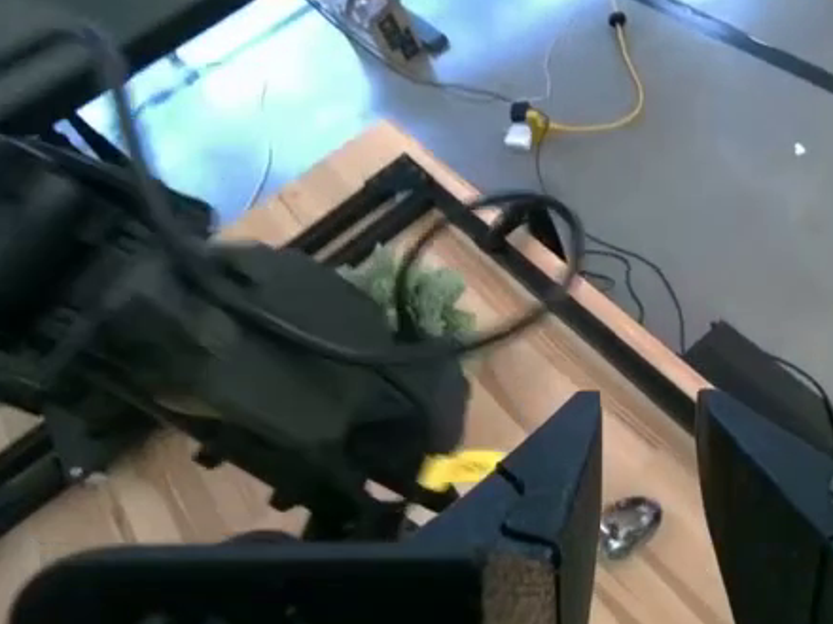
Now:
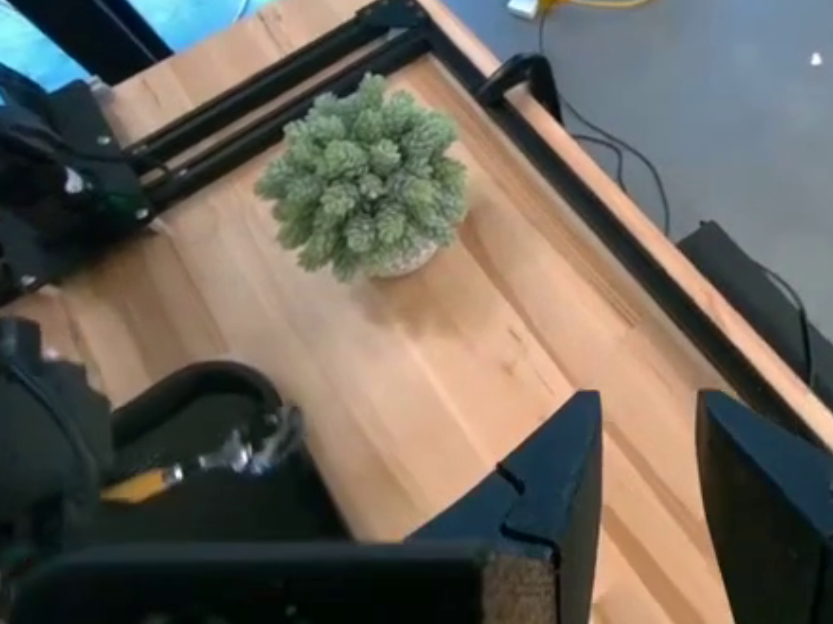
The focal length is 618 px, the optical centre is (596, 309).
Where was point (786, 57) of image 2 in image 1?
[771, 152]
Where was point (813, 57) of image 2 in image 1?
[796, 148]
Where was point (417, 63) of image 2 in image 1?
[422, 219]
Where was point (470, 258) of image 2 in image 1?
[494, 404]
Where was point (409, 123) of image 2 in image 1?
[420, 282]
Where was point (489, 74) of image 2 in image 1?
[490, 222]
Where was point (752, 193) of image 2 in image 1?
[760, 284]
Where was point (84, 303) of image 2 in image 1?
[127, 485]
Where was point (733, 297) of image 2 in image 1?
[755, 395]
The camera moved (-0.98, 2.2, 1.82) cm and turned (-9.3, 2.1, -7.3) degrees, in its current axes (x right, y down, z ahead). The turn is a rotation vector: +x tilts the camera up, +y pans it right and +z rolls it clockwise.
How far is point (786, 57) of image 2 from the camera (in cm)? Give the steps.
Same point in image 1: (771, 152)
Lens distortion: small
Without the rotation = (771, 152) rotated by (9.3, -2.1, 7.3) degrees = (781, 66)
Parallax in y = 66 - 57 = 9 px, too small to triangulate
Depth ~ 168.7 cm
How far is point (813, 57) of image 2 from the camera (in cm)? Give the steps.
Same point in image 1: (796, 148)
Lens distortion: small
Without the rotation = (796, 148) rotated by (9.3, -2.1, 7.3) degrees = (807, 65)
Parallax in y = 65 - 57 = 8 px, too small to triangulate
Depth ~ 168.0 cm
